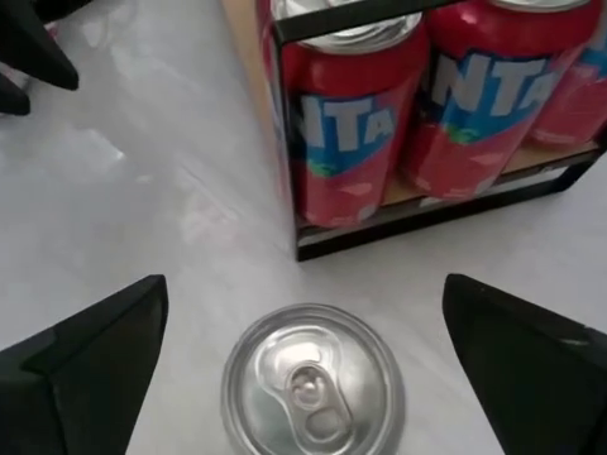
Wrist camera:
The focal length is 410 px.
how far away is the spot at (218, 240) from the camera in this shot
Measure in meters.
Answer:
Maybe 0.286 meters.
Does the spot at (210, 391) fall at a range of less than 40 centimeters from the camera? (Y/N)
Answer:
Y
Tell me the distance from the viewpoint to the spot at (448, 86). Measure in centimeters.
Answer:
Its depth is about 16.9 centimeters.
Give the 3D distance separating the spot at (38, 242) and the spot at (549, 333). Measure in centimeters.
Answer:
Straight line: 32.2 centimeters.
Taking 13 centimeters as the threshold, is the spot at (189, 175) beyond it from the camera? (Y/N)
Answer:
Y
